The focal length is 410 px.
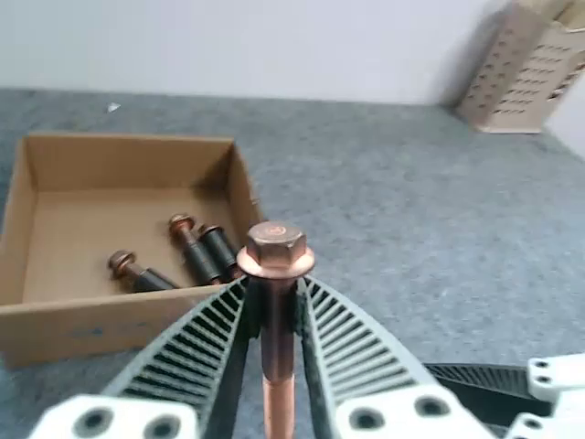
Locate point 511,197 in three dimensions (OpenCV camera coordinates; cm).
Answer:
(26.5, -2.8, 50.1)

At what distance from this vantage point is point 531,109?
63.8 centimetres

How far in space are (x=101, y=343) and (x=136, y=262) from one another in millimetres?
70

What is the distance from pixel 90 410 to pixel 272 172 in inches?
13.86

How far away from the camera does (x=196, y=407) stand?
82 mm

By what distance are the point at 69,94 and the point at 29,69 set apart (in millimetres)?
40

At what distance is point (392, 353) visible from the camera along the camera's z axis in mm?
91

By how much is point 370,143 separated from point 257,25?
0.189 metres

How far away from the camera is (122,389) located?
3.23 inches

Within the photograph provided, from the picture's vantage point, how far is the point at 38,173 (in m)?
0.306

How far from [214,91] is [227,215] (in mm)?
205

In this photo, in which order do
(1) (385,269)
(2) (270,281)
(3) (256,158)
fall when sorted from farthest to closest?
1. (3) (256,158)
2. (1) (385,269)
3. (2) (270,281)

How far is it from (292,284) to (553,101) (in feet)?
2.287

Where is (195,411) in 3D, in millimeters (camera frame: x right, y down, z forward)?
(-19, 37, 80)

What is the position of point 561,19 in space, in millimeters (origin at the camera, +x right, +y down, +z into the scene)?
(390, -291, 595)

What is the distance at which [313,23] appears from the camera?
1.560ft

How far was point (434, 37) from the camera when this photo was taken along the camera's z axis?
0.555m

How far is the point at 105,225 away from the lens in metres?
0.311

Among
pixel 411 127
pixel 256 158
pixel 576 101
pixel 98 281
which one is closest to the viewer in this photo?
pixel 98 281

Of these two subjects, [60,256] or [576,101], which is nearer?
[60,256]

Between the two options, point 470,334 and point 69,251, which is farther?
point 470,334

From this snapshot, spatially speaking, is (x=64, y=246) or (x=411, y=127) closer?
(x=64, y=246)

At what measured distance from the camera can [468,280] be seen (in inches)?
14.52
